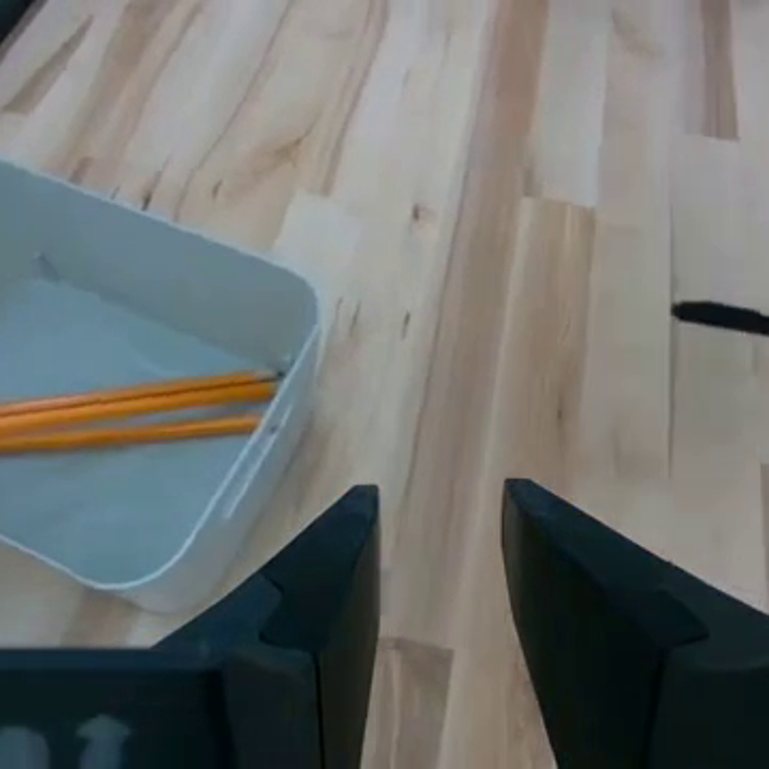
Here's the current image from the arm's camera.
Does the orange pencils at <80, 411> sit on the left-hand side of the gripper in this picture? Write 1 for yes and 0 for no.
1
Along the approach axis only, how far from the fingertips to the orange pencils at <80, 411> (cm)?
Around 17.5 cm to go.
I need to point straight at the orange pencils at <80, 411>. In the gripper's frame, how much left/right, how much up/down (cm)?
Move 13.6 cm to the left and 5.2 cm down.
